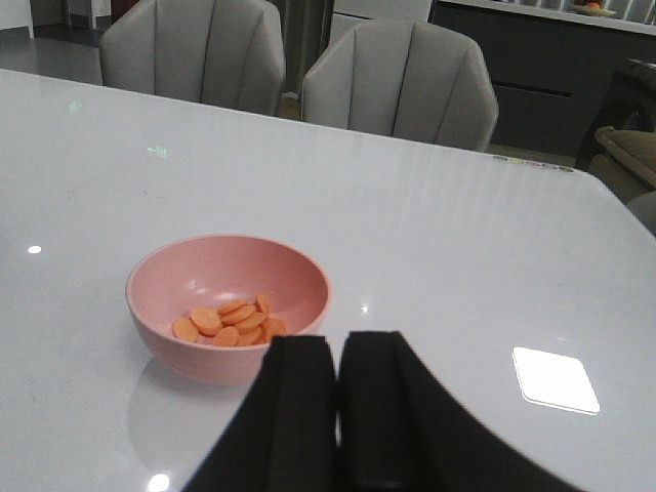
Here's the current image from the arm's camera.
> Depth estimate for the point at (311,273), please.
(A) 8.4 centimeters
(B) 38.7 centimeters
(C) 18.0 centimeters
B
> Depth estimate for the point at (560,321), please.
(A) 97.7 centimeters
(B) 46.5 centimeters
B
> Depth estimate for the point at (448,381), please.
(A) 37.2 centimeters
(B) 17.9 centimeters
A
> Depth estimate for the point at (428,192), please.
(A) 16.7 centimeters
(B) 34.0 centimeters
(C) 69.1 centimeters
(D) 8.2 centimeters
C
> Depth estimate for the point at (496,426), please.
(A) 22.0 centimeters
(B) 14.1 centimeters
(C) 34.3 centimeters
C
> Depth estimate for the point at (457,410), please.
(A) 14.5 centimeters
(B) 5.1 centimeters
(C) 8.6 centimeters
C
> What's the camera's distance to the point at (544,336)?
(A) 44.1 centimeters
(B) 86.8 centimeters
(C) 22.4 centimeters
A
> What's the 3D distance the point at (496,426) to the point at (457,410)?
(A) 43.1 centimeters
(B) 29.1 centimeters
B
